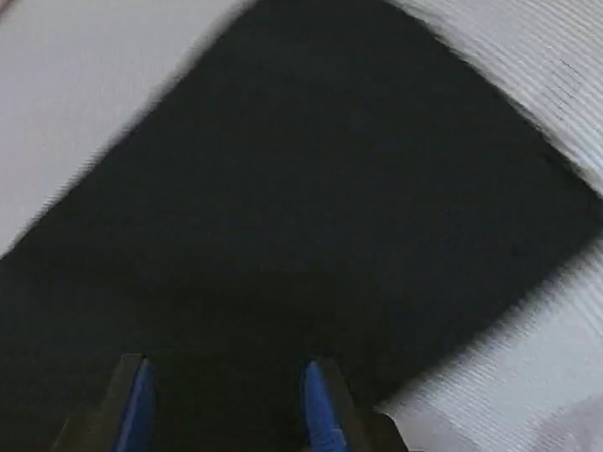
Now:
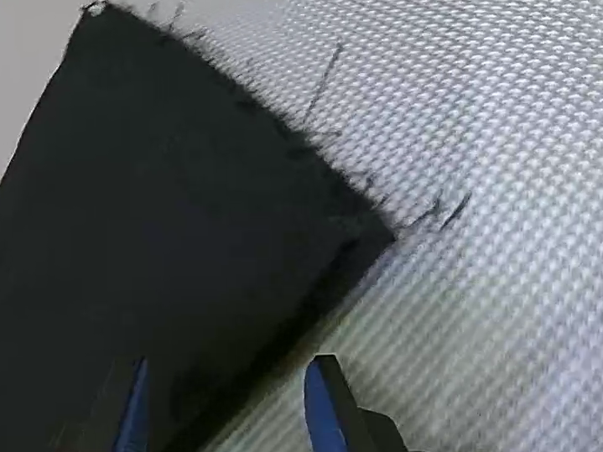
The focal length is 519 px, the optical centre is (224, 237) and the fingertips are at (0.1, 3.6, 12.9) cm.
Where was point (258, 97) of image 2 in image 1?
[493, 83]
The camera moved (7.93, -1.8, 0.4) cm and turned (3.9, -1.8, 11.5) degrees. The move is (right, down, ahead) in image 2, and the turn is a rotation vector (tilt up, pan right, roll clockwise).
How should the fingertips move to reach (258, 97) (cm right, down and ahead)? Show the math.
In image 1: (493, 83)
Lens distortion: too large to triangulate
Estimated depth ≈ 15.7 cm
Right of the camera ≈ 1.1 cm
Down from the camera ≈ -4.4 cm
From the fingertips = (right, down, depth) - fingertips = (1.1, -4.4, 15.7) - (0.1, 3.6, 12.9) = (1.0, -8.0, 2.8) cm
Between the fingers? no
